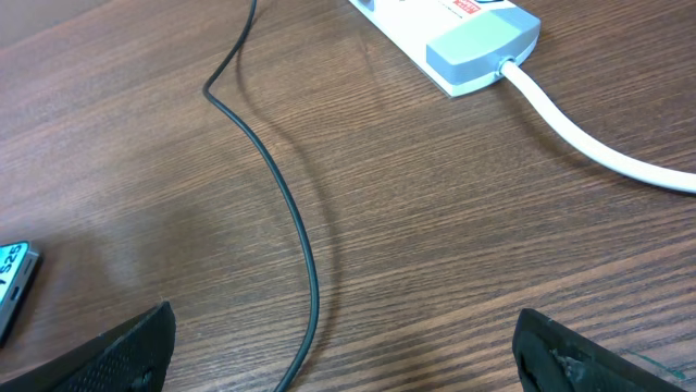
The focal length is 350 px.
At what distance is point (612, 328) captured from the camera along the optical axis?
0.133m

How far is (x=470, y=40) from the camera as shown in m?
0.201

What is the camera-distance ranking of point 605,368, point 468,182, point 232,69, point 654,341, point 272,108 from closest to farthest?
point 605,368, point 654,341, point 468,182, point 272,108, point 232,69

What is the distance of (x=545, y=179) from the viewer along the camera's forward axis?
0.561 ft

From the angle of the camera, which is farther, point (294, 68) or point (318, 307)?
point (294, 68)

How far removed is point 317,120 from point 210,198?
0.085m

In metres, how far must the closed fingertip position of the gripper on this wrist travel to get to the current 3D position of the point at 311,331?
0.069

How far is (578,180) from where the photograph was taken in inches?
6.54

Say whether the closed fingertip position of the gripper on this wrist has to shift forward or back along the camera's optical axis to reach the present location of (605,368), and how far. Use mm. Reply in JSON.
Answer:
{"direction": "back", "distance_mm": 31}

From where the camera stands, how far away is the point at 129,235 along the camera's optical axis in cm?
22.4

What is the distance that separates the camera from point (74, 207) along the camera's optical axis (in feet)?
0.831

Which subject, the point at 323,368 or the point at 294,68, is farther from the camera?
the point at 294,68

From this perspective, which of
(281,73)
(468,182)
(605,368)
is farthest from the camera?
(281,73)

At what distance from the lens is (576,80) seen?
0.645 ft

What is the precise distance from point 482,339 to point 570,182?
86mm

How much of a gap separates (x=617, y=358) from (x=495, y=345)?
8.0cm

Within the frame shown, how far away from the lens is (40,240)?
0.244 metres

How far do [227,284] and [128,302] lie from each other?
62 mm

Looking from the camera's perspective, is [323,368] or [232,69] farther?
[232,69]

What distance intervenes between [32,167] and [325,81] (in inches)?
10.32

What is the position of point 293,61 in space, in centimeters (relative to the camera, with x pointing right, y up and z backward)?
(-4.1, 10.5, -27.8)

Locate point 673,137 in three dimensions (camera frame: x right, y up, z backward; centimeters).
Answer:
(15.5, 2.7, -16.5)

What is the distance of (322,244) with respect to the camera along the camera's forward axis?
18.4cm

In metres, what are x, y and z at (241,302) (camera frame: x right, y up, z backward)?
(-0.052, -0.054, -0.179)

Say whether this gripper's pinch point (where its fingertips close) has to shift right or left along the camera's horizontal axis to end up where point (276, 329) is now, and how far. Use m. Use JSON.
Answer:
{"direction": "left", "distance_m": 0.032}

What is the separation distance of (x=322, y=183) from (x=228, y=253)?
0.065m

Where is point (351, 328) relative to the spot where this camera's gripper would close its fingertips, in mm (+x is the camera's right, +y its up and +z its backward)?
(3, -25, -63)
